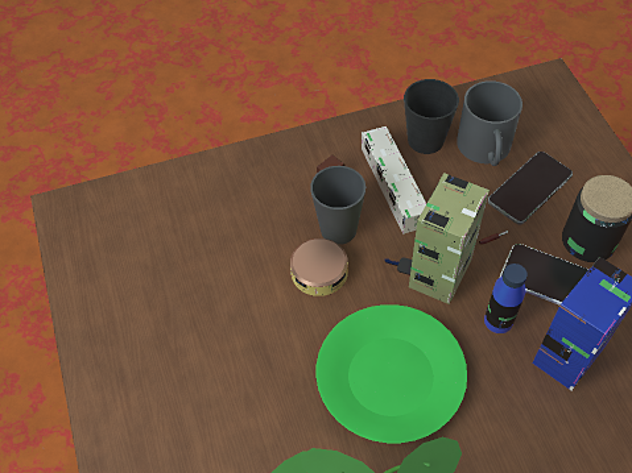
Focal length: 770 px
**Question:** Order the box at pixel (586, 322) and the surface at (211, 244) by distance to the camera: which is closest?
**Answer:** the box at pixel (586, 322)

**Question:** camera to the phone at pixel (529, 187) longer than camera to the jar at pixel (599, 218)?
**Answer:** yes

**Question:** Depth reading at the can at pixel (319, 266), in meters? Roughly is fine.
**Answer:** around 1.12 m

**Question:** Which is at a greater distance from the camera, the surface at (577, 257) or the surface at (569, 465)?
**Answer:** the surface at (577, 257)

